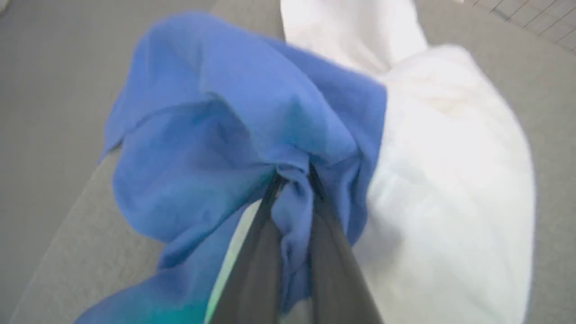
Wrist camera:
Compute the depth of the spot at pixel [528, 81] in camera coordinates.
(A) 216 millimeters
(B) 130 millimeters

(A) 216 millimeters

